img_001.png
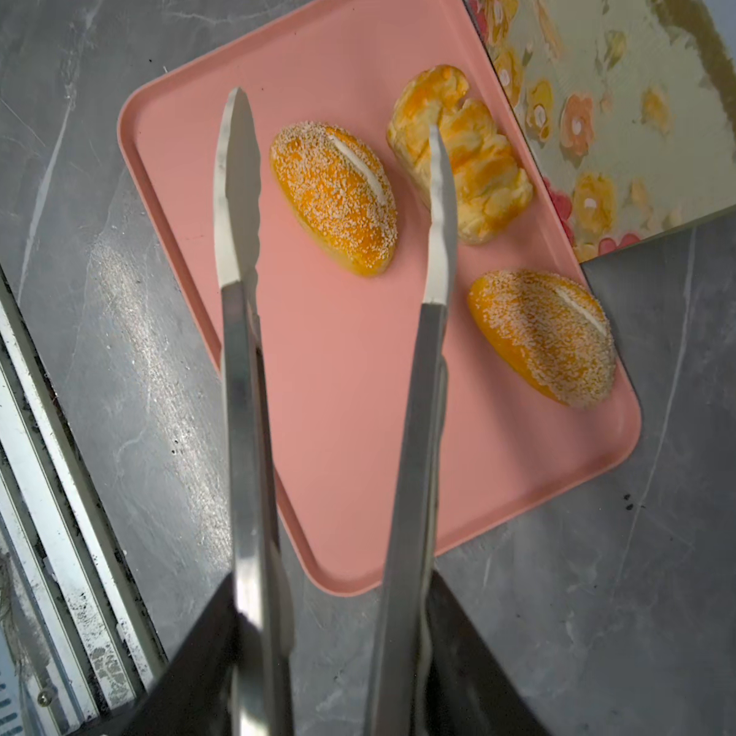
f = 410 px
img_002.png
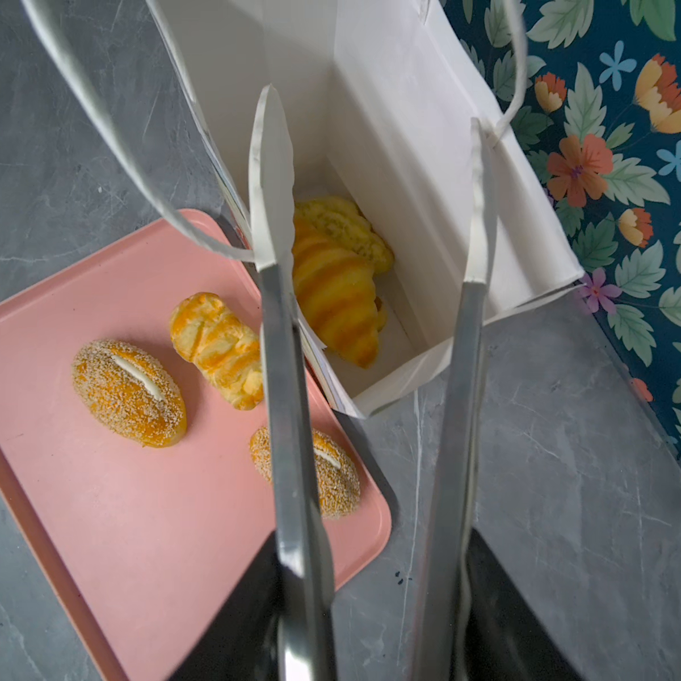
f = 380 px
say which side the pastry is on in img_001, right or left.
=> right
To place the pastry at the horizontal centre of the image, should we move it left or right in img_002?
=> right
